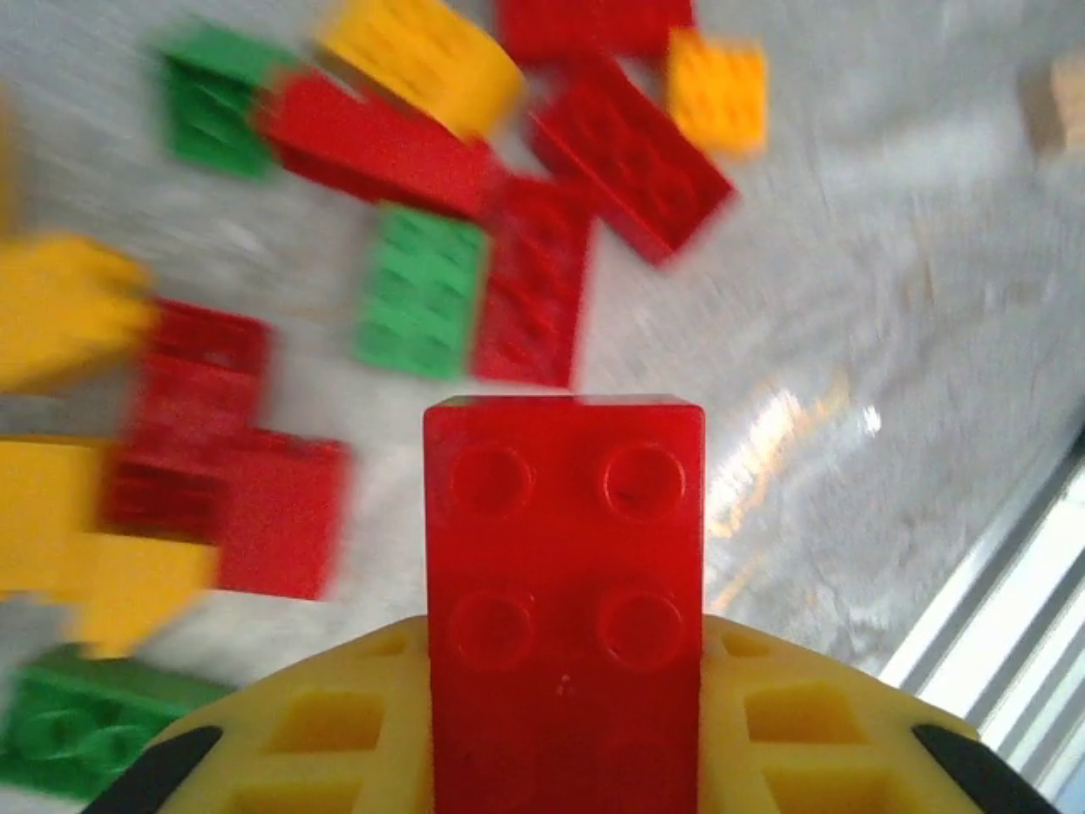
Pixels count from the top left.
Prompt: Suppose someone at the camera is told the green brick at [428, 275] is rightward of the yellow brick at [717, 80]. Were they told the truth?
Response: no

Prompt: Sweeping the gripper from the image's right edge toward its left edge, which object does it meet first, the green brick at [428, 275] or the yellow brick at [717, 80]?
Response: the yellow brick

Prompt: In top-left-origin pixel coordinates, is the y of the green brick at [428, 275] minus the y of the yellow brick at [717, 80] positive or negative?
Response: positive

